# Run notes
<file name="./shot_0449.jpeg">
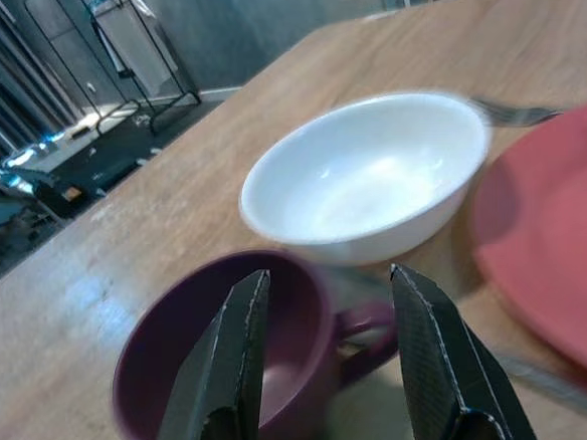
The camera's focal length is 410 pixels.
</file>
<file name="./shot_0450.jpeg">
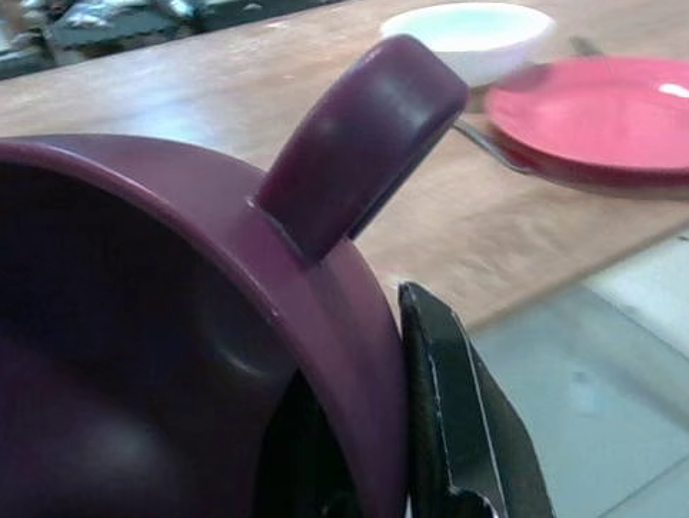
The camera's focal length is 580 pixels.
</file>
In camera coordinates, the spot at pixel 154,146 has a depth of 3.0 in.
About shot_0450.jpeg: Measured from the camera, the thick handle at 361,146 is 2.7 in away.
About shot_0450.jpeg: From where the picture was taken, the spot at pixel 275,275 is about 2.6 in away.
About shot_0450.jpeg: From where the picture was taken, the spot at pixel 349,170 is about 2.8 in away.
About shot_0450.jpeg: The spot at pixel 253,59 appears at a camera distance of 27.7 in.
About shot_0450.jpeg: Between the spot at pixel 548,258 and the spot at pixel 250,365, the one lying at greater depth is the spot at pixel 548,258.
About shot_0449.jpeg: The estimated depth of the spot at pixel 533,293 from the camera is 7.0 in.
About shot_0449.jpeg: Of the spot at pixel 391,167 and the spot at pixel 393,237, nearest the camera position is the spot at pixel 393,237.
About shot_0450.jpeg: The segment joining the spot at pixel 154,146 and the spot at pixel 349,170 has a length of 1.0 in.
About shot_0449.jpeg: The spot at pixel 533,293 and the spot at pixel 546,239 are 1.6 in apart.
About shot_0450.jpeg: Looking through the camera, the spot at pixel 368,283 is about 3.4 in away.
